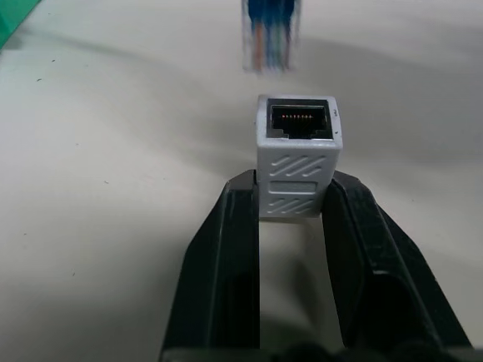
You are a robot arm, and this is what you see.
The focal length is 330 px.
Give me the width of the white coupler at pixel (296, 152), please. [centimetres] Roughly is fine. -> Somewhere near 2 centimetres.
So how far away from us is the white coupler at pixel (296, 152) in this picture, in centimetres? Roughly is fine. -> 8 centimetres, roughly.
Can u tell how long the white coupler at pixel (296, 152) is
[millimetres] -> Around 36 millimetres, longest side.
